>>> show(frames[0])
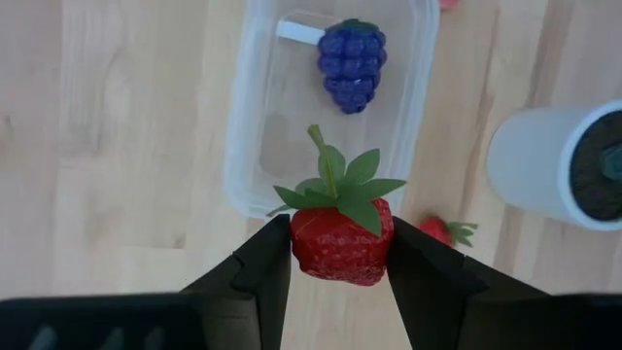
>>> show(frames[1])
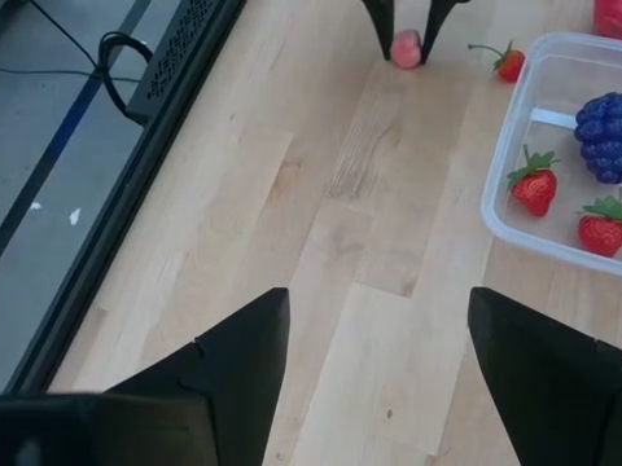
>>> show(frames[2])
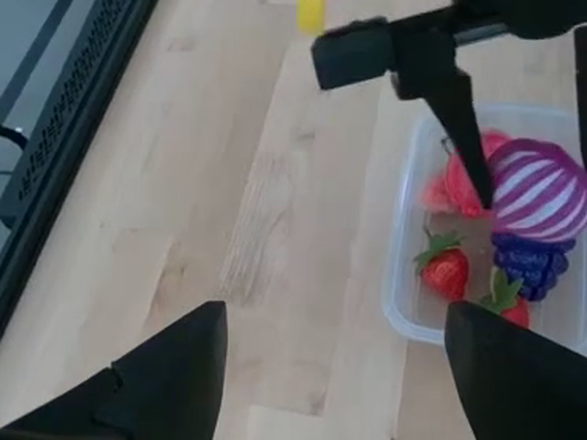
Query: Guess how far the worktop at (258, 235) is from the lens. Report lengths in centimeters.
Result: 39.5 centimeters
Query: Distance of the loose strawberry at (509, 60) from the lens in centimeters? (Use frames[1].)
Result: 34.5 centimeters
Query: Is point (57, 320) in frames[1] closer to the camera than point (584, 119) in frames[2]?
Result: nope
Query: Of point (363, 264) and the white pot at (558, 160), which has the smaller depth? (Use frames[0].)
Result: point (363, 264)
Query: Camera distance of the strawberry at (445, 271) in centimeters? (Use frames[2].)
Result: 32.6 centimeters
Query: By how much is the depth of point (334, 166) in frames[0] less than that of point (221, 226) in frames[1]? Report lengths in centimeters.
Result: 26.8 centimeters
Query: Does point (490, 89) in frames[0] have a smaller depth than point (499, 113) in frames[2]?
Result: yep
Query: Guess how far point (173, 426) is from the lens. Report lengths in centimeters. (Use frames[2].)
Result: 7.1 centimeters
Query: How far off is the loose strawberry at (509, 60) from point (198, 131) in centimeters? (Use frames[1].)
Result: 28.7 centimeters
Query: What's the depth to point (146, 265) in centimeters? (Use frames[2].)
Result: 39.9 centimeters
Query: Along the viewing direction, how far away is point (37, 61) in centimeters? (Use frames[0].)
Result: 21.6 centimeters
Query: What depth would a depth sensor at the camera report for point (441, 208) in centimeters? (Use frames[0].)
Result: 28.5 centimeters
